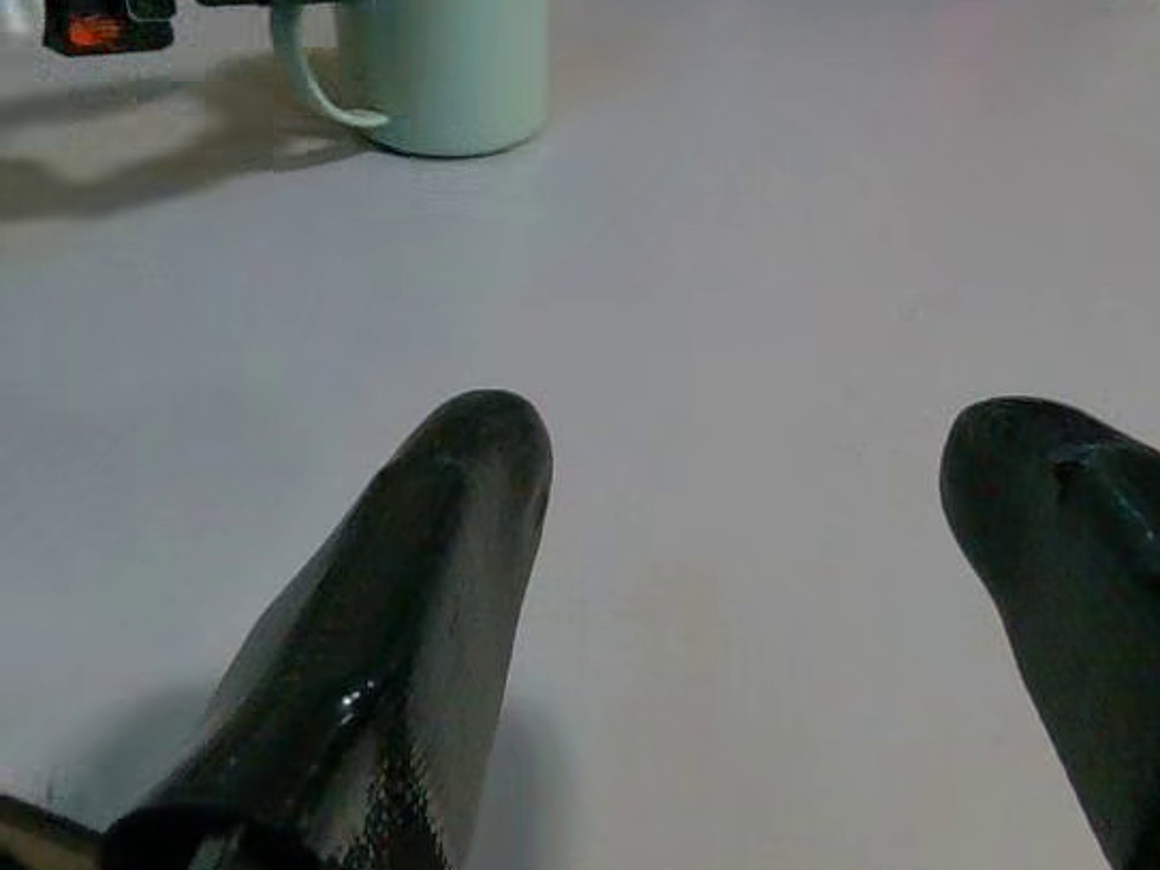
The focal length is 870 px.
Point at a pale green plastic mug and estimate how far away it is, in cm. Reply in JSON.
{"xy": [443, 48], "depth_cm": 28.5}
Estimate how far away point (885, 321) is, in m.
0.260
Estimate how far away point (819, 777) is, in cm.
14.7
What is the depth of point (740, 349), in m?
0.240
